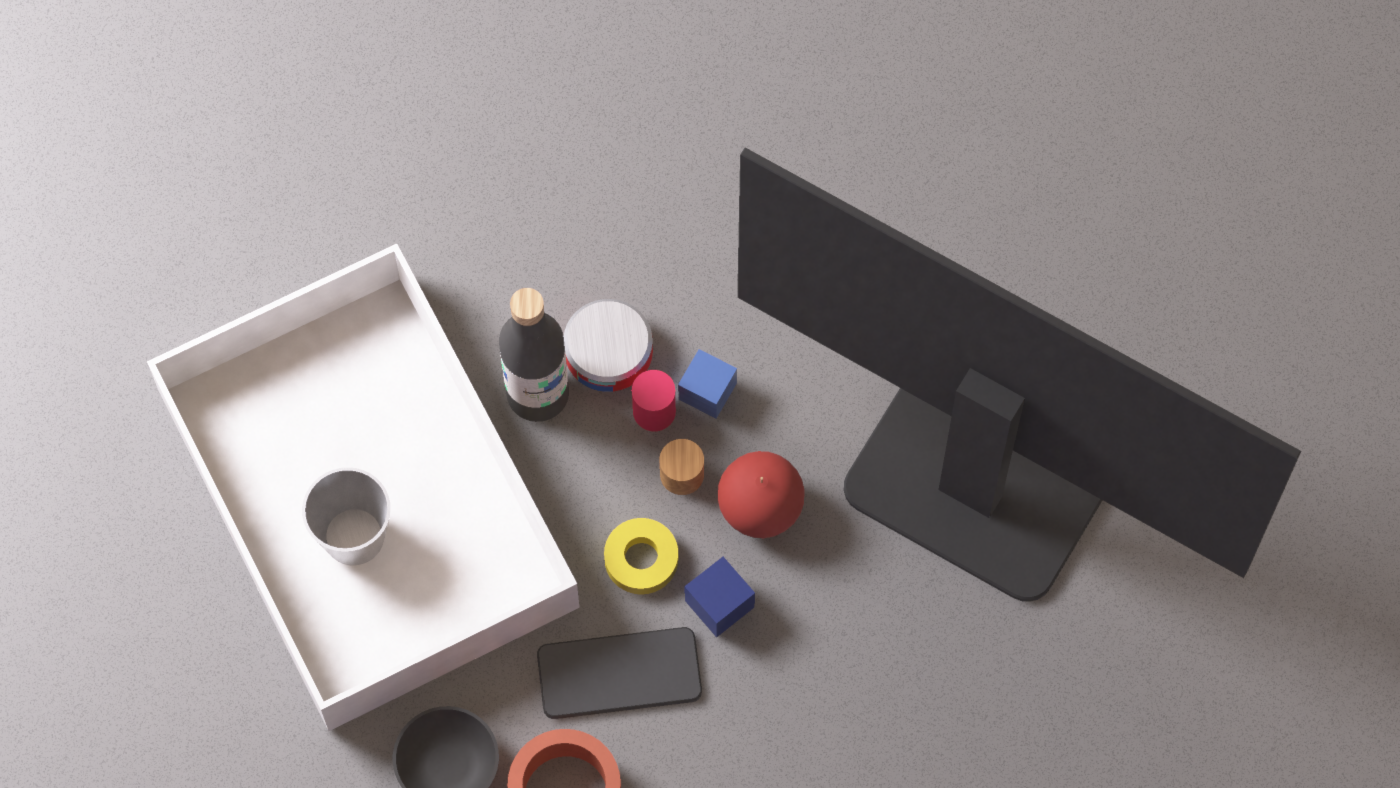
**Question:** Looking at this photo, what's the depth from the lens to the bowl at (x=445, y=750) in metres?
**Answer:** roughly 3.46 m

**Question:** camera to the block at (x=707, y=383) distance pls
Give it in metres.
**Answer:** roughly 3.55 m

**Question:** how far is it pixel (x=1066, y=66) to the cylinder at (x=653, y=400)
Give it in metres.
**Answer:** roughly 0.55 m

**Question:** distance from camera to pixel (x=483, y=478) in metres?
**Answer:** roughly 3.56 m

